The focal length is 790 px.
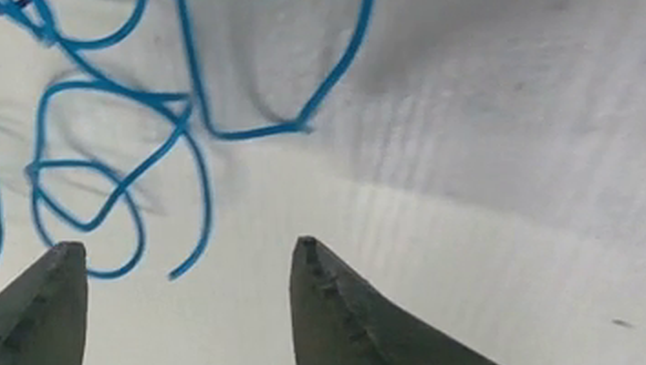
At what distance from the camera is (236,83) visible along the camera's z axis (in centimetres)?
15.8

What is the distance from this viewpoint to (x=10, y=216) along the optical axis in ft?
0.741

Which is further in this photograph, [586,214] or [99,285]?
[99,285]

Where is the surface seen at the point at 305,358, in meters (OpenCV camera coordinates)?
(-0.004, 0.028, 0.129)

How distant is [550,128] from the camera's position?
14.6 cm

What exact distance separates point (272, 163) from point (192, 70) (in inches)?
1.13

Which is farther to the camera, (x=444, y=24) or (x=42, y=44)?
(x=42, y=44)

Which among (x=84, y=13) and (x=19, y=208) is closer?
(x=84, y=13)

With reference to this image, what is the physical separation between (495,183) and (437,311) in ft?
0.160

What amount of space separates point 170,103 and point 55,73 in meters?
0.028

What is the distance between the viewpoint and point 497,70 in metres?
0.140

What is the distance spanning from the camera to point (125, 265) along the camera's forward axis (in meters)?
0.226

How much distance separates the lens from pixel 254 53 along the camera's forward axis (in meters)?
0.151

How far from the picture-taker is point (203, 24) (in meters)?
0.149

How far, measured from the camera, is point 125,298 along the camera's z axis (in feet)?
0.791

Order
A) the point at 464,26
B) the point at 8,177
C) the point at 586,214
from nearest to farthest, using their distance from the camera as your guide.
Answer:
the point at 464,26 < the point at 586,214 < the point at 8,177

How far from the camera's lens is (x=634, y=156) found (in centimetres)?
14.6

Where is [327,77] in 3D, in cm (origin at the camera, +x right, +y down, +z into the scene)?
(0.0, -2.0, 15.1)

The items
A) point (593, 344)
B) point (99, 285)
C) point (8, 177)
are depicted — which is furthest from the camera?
point (99, 285)

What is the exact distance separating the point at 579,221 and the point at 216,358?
0.133 metres

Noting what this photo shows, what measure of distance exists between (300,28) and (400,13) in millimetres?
19

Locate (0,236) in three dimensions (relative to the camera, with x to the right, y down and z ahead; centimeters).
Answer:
(-10.3, 1.7, 23.7)
